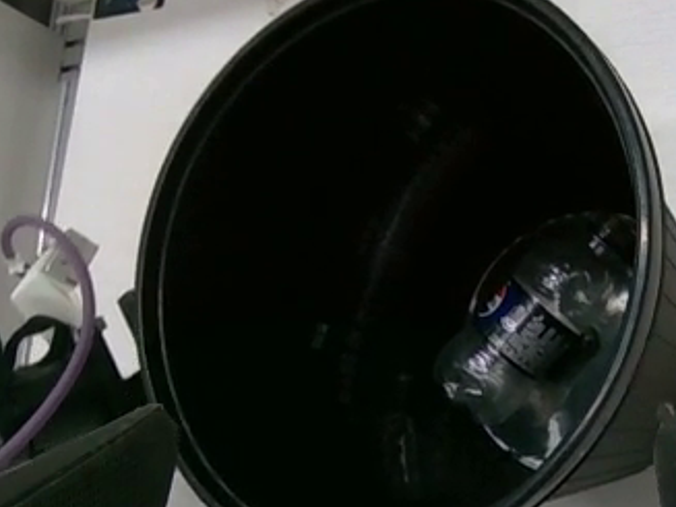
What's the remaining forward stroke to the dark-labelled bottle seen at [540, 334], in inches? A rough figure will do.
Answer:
About 9 inches along the axis.
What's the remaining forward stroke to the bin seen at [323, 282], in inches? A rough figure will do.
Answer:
About 9 inches along the axis.
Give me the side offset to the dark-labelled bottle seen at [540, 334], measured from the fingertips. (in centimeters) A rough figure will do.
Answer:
6 centimeters to the right, roughly.
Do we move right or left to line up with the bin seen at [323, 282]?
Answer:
Looks like left.
